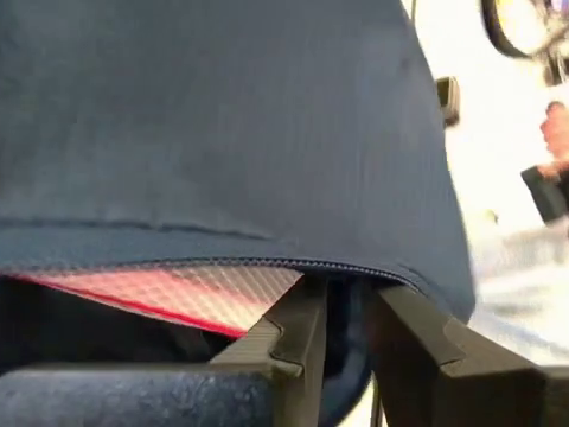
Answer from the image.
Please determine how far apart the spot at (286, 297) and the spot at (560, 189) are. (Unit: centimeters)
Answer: Somewhere around 29.2 centimeters.
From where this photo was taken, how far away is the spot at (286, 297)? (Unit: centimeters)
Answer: Depth: 8.3 centimeters.
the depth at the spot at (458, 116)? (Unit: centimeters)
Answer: Roughly 35.6 centimeters from the viewpoint.
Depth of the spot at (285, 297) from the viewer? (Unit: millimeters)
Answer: I'd estimate 83 millimeters.
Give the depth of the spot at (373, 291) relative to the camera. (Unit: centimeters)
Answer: Approximately 8.7 centimeters.
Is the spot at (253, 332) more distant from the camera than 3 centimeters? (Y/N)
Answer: Y
